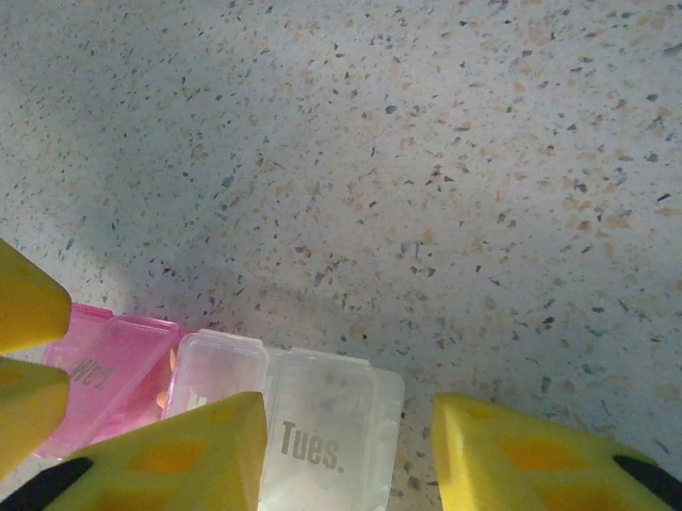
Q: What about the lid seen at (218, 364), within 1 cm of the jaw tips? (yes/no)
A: no
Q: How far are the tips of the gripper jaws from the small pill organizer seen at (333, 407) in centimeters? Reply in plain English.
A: Measured from the fingertips, the small pill organizer seen at (333, 407) is 0.5 cm away.
